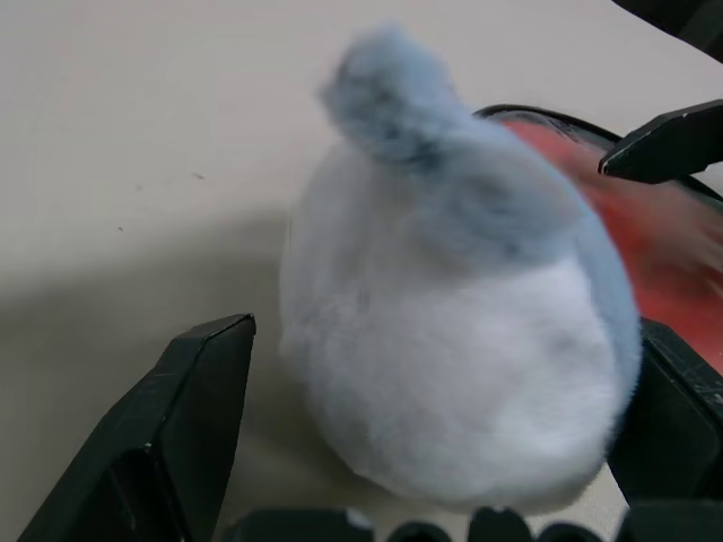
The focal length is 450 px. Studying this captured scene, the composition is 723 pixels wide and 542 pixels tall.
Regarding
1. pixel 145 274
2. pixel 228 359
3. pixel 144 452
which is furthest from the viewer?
pixel 145 274

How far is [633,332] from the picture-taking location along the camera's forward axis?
72 millimetres

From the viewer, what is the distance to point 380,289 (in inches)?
2.64

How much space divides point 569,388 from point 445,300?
2.3 centimetres

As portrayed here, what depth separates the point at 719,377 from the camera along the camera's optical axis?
0.224 feet

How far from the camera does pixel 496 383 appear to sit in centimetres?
6.2

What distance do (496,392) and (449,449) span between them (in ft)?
0.037

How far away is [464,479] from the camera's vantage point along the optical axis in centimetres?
6.5

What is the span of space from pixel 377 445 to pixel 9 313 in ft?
0.309

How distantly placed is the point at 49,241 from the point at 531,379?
0.125 metres

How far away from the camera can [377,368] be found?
6.7 centimetres

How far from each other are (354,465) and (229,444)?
0.077ft

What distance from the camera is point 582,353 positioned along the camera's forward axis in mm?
64

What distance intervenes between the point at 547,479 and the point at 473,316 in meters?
0.029

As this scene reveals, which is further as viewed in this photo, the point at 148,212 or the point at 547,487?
the point at 148,212

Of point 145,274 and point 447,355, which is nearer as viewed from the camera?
point 447,355

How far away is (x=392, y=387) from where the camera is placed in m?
0.066

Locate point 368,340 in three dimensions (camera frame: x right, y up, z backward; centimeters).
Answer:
(0.1, -1.0, -6.8)

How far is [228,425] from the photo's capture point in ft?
0.272

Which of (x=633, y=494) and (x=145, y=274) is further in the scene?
(x=145, y=274)

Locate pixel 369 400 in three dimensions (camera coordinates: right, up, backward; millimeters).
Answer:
(1, -20, -69)

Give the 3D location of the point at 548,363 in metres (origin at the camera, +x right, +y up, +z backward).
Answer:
(0.027, -0.013, -0.063)

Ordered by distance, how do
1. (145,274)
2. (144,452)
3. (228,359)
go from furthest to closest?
1. (145,274)
2. (228,359)
3. (144,452)
